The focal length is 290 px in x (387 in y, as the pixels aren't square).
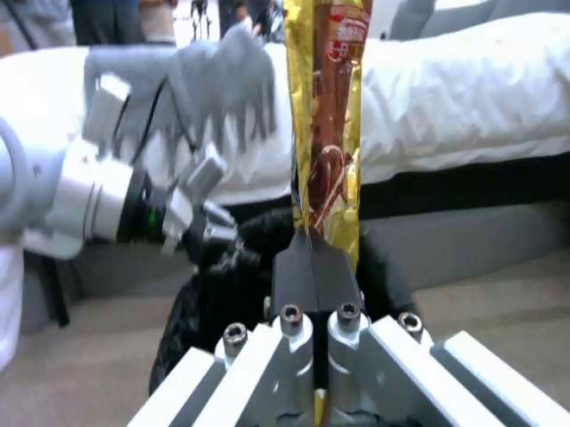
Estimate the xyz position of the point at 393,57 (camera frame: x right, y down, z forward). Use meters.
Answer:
(0.261, -0.276, 0.695)

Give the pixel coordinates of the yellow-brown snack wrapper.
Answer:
(327, 112)

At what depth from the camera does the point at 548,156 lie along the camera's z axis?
0.839 metres

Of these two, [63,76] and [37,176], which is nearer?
[37,176]

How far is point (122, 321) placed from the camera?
803mm

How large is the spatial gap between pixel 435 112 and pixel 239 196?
51.4 centimetres

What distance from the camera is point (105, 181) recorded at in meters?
0.296

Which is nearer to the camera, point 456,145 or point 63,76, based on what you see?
point 63,76

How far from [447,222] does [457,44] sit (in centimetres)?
36.5

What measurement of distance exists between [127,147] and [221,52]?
260 mm

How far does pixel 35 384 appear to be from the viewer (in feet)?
2.108

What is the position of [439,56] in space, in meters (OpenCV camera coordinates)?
(0.381, -0.286, 0.712)

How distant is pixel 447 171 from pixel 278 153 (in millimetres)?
490

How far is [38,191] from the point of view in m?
0.273

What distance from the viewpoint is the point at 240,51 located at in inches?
25.01

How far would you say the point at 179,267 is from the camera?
0.883m

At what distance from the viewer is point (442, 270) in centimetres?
89.1

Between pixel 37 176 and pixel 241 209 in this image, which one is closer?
pixel 37 176
